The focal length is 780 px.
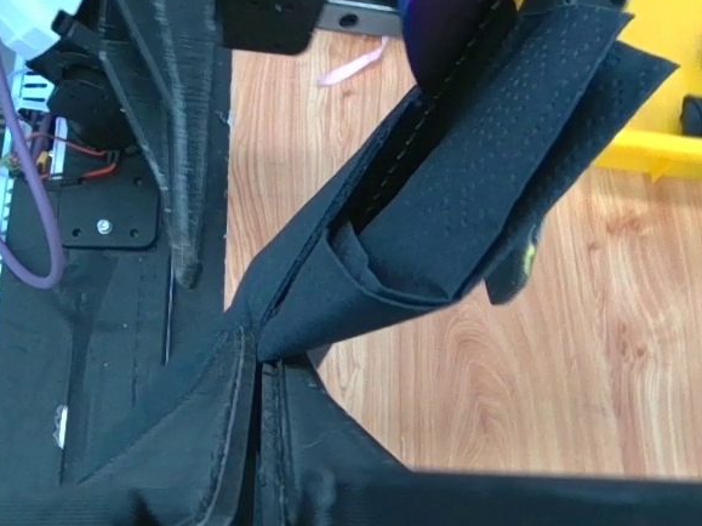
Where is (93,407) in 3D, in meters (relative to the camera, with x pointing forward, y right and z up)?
(0.494, -0.168, -0.095)

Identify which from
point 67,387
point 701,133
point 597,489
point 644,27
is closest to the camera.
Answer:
point 597,489

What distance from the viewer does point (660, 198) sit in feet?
1.93

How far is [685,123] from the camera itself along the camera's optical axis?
585 millimetres

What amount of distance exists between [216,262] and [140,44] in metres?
0.35

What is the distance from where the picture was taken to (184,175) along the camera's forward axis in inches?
6.93

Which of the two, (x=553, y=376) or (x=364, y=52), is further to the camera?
(x=364, y=52)

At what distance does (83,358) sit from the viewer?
0.50 metres

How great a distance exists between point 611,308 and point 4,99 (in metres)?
0.44

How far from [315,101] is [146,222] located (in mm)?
159

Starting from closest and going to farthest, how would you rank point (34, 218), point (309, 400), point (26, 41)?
point (309, 400), point (26, 41), point (34, 218)

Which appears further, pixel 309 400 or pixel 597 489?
pixel 309 400

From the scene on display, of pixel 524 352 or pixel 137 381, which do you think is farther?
pixel 524 352

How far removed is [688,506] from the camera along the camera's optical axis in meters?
0.04

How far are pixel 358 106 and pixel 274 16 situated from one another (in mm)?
375

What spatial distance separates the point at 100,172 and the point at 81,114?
2.43 inches

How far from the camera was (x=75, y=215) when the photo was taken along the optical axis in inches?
20.89

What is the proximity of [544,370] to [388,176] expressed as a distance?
43.6cm

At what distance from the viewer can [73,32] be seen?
426mm

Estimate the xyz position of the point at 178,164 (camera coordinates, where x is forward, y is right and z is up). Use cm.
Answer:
(17.6, -4.0, 2.3)

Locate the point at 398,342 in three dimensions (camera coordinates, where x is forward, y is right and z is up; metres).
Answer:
(0.535, 0.030, -0.053)

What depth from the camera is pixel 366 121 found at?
589 mm

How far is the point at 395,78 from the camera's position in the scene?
60.3 centimetres
